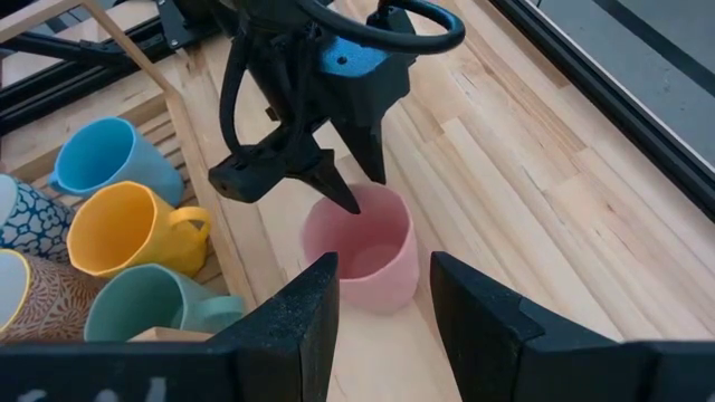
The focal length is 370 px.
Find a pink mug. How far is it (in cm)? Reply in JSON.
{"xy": [371, 236], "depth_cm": 35.6}
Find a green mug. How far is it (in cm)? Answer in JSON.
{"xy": [150, 297], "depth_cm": 31.8}
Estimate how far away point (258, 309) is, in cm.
7.0
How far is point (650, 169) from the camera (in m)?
0.36
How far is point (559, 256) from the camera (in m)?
0.34
